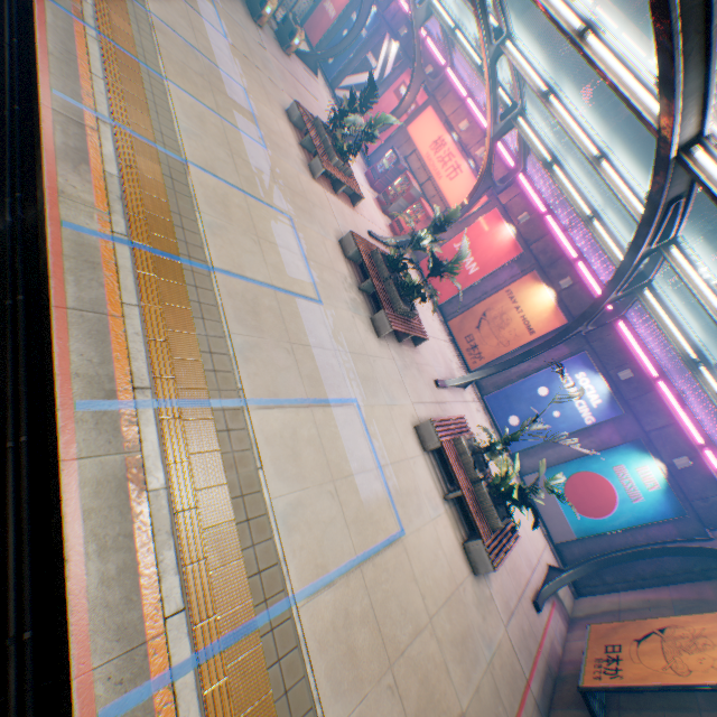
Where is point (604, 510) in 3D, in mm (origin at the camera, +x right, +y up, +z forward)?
(8960, -5531, 13062)

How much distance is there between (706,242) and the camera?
27.6m

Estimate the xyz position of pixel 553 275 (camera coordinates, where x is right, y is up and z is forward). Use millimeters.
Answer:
(8073, 3447, 14805)

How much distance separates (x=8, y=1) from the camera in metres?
7.44

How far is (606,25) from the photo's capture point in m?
20.0

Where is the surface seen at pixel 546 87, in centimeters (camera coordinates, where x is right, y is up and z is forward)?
(477, 688, 912)

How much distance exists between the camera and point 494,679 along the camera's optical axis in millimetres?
7617

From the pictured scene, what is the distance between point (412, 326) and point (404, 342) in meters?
0.72

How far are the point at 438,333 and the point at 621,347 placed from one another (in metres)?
6.85

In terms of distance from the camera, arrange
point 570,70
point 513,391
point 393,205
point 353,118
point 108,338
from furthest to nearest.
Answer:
point 570,70 → point 393,205 → point 513,391 → point 353,118 → point 108,338

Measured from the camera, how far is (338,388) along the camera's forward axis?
27.4 feet

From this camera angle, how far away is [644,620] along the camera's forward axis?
909 centimetres

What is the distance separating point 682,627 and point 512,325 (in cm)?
1054

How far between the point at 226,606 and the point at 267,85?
1766 cm

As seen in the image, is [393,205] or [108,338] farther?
[393,205]

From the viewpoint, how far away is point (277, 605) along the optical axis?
4887 millimetres

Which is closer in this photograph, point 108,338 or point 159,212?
point 108,338

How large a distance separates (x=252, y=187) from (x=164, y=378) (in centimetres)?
672

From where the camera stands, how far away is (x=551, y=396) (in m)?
14.4

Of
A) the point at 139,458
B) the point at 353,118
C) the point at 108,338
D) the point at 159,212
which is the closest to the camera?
the point at 139,458

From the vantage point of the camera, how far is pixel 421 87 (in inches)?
698

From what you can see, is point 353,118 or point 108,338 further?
point 353,118

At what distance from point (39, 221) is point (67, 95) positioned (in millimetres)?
2948
